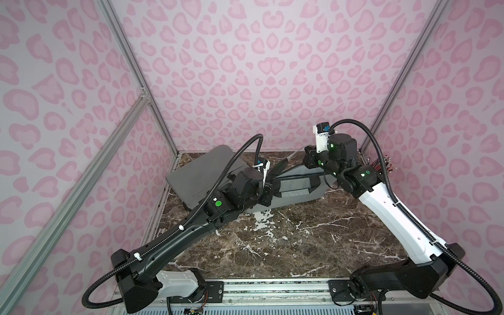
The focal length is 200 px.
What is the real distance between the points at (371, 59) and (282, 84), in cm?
39.7
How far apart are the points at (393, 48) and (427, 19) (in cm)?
12.4
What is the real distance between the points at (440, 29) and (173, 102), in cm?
117.3
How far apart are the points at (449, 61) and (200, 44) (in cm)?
95.2
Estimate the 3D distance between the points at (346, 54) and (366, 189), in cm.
67.8
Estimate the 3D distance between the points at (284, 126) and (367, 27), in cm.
55.9
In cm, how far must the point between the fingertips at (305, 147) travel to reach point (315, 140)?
10.5
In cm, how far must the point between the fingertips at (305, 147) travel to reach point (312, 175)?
11.0
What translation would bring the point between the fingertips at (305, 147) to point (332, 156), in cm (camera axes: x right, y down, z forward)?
3.0, 4.5, -18.7
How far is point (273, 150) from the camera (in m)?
1.257
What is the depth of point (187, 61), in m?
0.869
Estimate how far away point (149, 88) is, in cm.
94.4
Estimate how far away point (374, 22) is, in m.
0.767
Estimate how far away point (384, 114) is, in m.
1.040
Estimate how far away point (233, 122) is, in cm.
112.2
